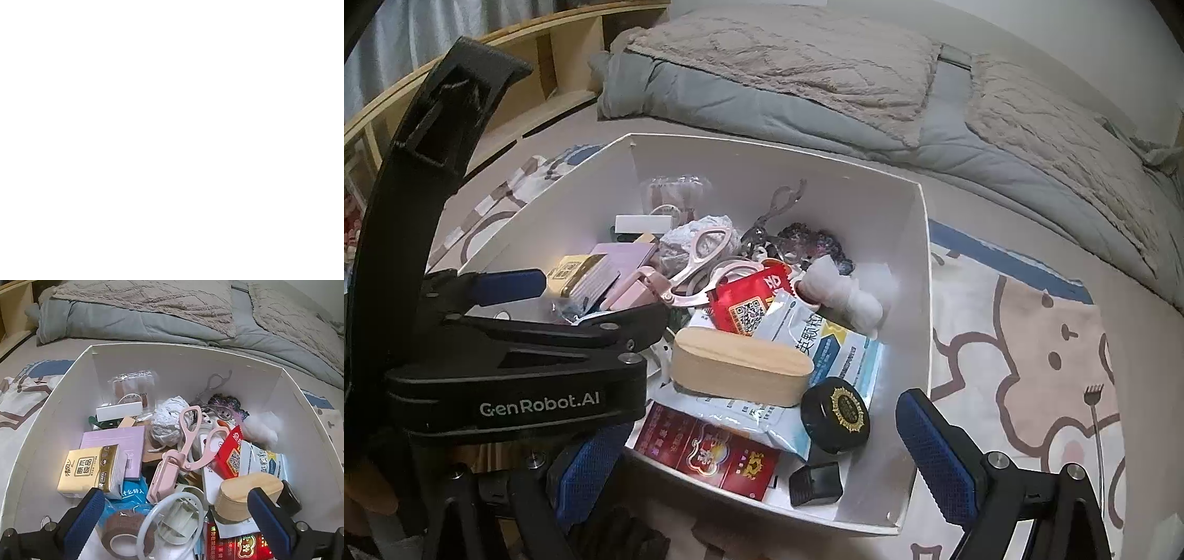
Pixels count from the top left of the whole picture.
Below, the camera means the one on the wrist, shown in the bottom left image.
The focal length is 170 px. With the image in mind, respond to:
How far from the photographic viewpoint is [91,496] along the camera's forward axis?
90 millimetres

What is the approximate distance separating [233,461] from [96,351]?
9.19 inches

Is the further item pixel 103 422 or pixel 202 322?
pixel 202 322

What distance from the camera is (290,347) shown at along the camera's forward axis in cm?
54.7

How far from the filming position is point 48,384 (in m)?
0.269

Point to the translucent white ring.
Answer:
(172, 531)

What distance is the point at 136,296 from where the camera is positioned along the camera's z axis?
0.477m

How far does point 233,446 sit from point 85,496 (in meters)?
0.165

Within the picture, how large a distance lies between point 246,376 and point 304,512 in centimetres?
21.6

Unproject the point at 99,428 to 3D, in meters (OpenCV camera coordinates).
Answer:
(-0.111, 0.011, 0.250)

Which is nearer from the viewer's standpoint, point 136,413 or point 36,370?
point 136,413

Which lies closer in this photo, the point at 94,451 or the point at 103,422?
the point at 94,451

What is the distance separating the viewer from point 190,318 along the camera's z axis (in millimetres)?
513

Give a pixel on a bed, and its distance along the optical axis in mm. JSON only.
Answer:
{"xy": [190, 302], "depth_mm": 500}

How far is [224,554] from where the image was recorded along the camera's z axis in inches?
5.08

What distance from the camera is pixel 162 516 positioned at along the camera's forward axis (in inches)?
5.81

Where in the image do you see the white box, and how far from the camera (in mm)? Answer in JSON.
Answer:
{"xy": [43, 427], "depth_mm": 130}

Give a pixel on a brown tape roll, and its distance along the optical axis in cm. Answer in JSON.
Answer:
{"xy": [126, 532], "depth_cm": 11.0}

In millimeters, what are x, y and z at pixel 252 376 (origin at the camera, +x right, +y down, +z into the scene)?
(126, -73, 249)

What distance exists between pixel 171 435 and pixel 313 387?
0.639 metres

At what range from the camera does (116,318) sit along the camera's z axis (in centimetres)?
48.1
